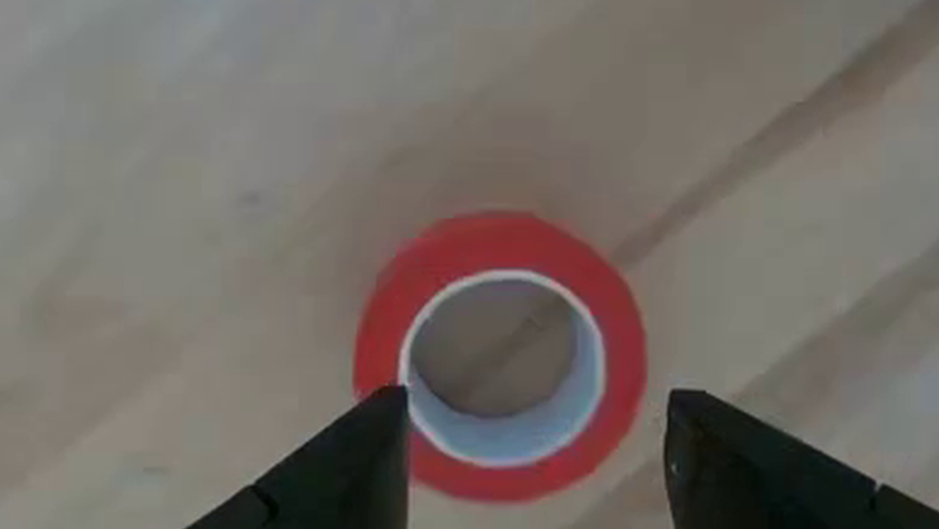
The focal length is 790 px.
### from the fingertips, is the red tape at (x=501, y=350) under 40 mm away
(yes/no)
no

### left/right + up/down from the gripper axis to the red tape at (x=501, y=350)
left 1 mm, down 25 mm

